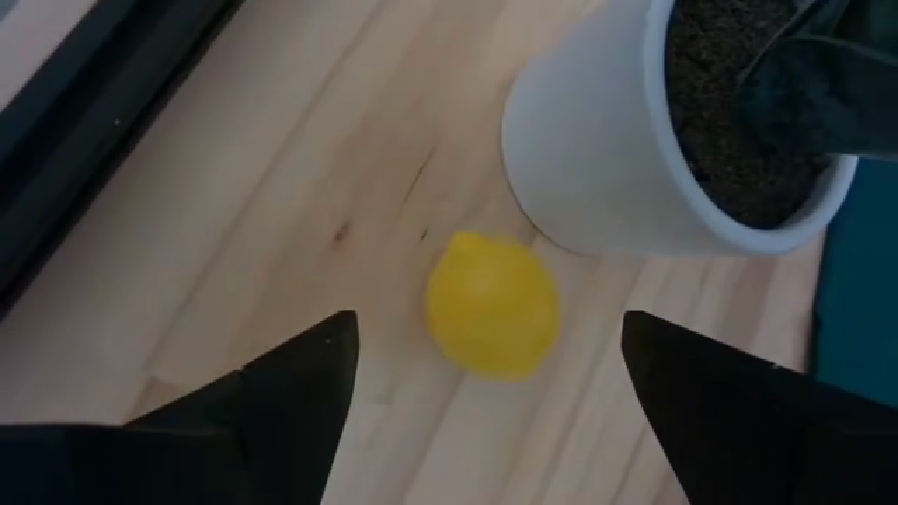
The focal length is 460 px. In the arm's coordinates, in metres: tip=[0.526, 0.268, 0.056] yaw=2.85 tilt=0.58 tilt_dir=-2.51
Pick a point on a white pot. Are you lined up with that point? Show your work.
White pot: pixel (609, 194)
Going straight down, the gripper lands at: (431, 327)
Offset right in the image ~ 0.045 m
Offset up in the image ~ 0.042 m
Image right, in the arm's axes = (cos(yaw), sin(yaw)) = (cos(2.85), sin(2.85)) = (-0.958, 0.287)
Image up, in the arm's axes = (-sin(yaw), cos(yaw)) = (-0.287, -0.958)
Move = offset right * image right + offset up * image up = 0.045 * (-0.958, 0.287) + 0.042 * (-0.287, -0.958) = (-0.055, -0.027) m
Target = tip + move = (0.526, 0.268) + (-0.055, -0.027) = (0.471, 0.241) m
Distance to move = sqrt((-0.055)**2 + (-0.027)**2) = 0.061 m
Lined up (within 0.02 m)? 0.061 >= 0.02, so no
